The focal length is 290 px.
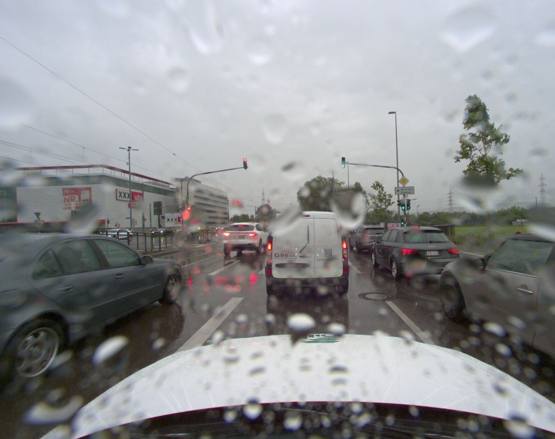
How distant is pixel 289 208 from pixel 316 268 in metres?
1.30

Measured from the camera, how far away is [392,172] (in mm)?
22278

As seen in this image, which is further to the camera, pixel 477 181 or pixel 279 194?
pixel 477 181

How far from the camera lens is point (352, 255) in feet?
19.0

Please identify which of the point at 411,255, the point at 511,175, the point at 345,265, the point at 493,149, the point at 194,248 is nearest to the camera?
the point at 345,265

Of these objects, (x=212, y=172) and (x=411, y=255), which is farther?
(x=212, y=172)

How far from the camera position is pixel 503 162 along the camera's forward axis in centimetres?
1376

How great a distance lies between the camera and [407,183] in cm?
2206

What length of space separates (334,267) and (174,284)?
10.4 ft

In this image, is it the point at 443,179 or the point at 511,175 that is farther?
the point at 443,179

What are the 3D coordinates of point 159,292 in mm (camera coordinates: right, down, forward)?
(-2055, 1277, 5476)

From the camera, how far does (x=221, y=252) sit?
48.5 feet

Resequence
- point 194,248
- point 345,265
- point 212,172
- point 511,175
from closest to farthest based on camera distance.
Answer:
1. point 345,265
2. point 511,175
3. point 194,248
4. point 212,172

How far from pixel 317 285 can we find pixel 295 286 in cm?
45

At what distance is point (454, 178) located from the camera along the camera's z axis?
20.4 m

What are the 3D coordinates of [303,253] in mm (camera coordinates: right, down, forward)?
(543, 672, 5849)

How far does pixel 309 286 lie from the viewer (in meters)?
5.72

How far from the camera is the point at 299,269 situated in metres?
5.84

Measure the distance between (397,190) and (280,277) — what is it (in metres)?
19.1

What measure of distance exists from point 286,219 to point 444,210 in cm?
1950

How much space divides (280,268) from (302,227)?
3.05ft

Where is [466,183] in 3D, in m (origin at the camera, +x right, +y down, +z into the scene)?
(11.42, -2.13, 16.48)

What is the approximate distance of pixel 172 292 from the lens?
590 centimetres
